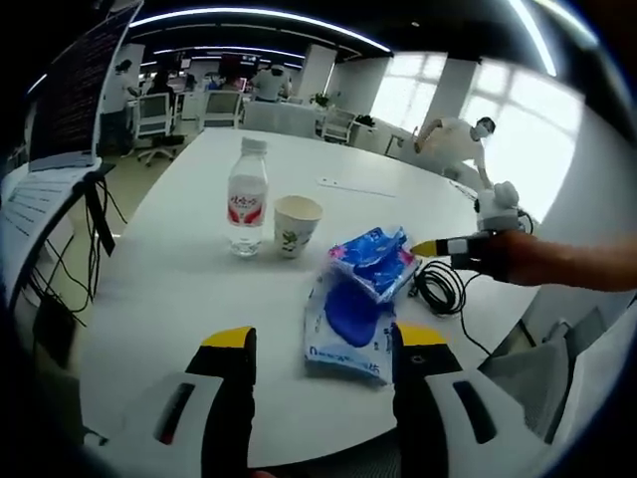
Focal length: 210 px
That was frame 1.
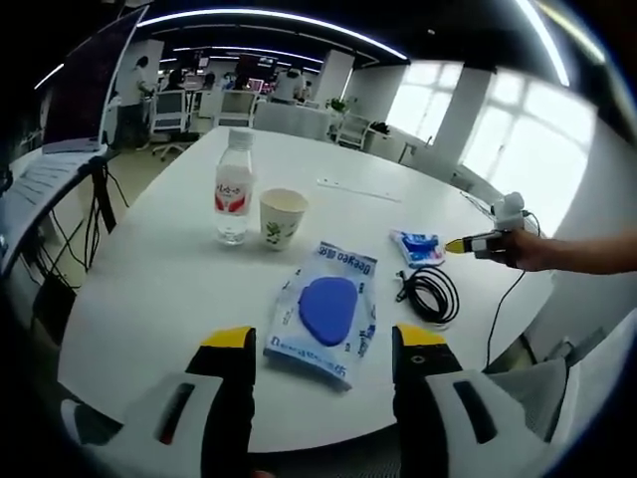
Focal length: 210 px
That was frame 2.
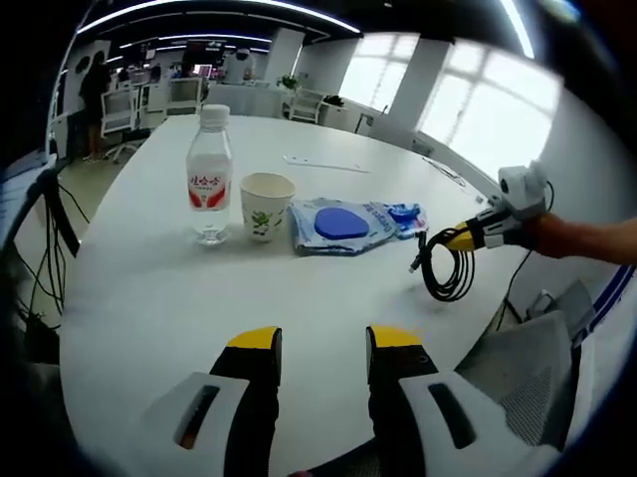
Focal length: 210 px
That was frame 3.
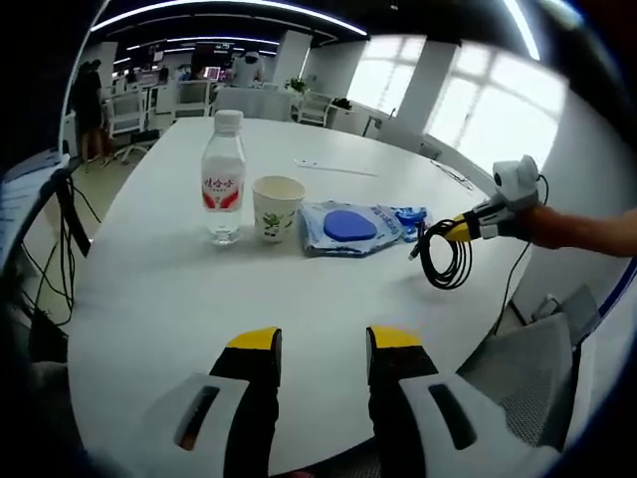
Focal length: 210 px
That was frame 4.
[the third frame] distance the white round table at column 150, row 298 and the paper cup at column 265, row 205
Going straight from the white round table at column 150, row 298 to the paper cup at column 265, row 205 covers 183 millimeters.

